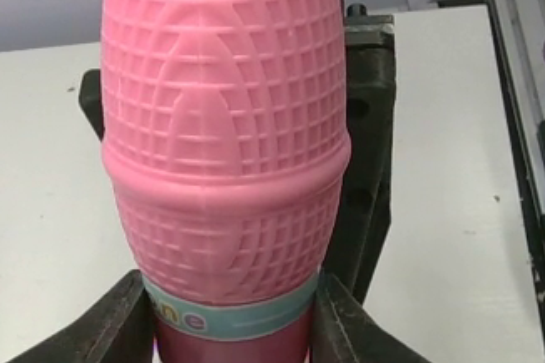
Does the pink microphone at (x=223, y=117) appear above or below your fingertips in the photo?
Above
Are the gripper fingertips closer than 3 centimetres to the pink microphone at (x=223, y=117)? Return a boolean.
False
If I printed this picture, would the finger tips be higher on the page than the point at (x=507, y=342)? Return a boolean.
True
